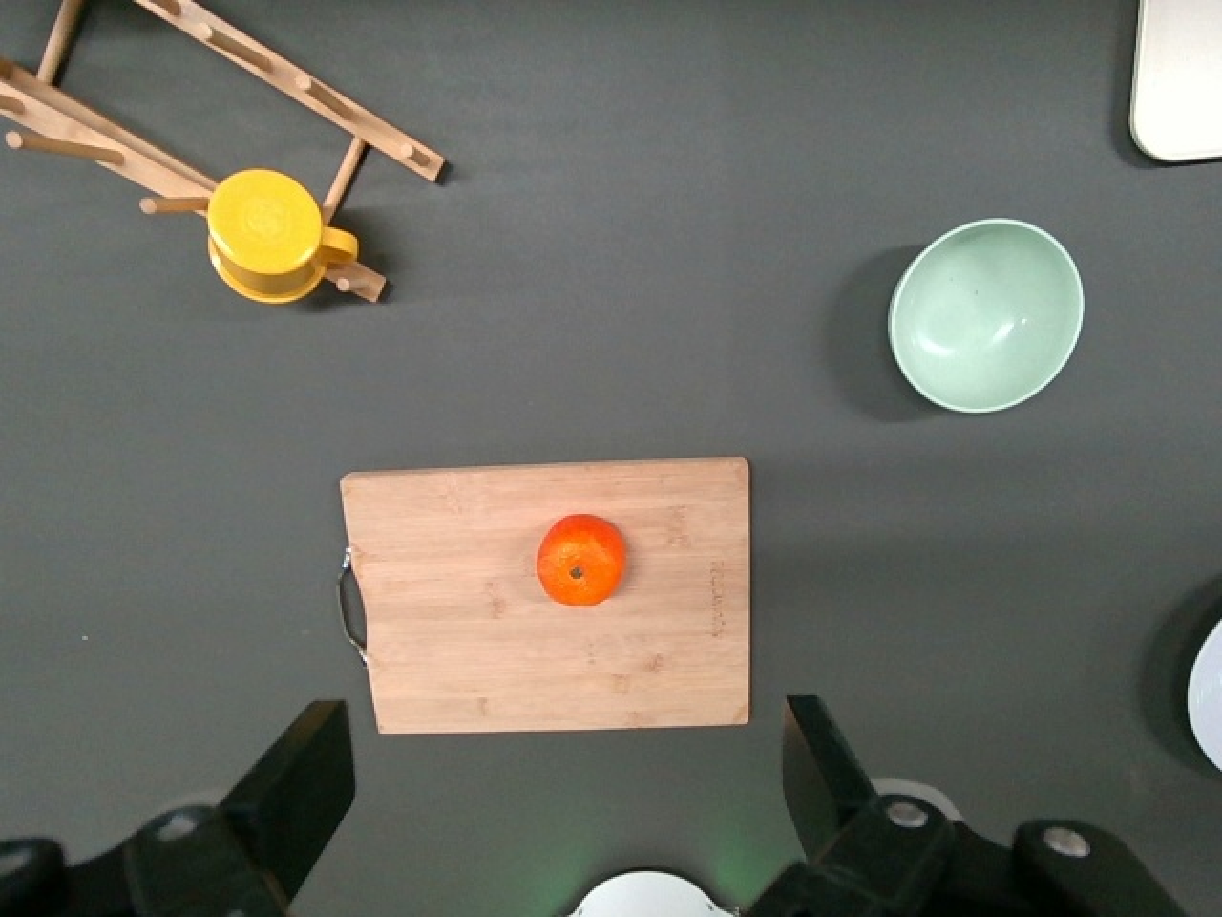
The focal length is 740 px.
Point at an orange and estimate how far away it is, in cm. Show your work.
Pixel: (583, 554)
Edges: (581, 514), (581, 604)
Apparent size = 604 - 514 = 90 px
True size ≈ 7.0 cm
Distance from the camera = focal length * true size / apparent size = 740 * 7.0 / 90 = 57.6 cm
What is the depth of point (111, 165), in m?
0.492
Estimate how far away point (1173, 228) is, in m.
0.554
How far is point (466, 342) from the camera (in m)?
0.586
